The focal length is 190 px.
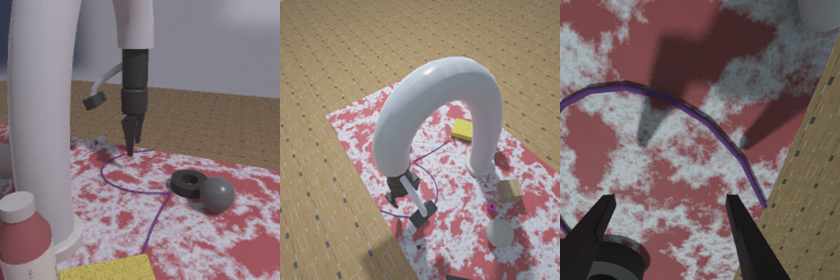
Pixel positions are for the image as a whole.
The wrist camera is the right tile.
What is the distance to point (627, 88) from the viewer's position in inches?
4.41

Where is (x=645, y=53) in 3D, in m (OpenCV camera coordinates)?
(-0.032, -0.050, 0.108)

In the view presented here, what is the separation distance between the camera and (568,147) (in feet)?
0.438

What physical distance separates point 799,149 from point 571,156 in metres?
1.172

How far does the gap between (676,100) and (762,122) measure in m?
0.059

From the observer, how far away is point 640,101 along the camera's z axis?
120 mm

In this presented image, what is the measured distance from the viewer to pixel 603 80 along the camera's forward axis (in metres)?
0.114

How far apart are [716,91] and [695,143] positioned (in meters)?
0.039

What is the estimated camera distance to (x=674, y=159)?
0.140m

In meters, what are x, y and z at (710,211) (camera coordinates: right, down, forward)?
(0.009, 0.062, 0.164)

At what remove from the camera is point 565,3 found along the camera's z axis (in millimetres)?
96

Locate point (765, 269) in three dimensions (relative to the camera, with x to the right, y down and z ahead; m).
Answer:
(0.024, 0.047, 0.070)

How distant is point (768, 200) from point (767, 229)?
11.10 inches

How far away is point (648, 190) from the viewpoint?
15.2cm

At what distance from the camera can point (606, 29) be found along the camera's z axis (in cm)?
10.2

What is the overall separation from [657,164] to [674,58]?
0.248 ft

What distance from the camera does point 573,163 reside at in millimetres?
139

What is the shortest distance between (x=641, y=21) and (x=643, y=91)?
0.037 m
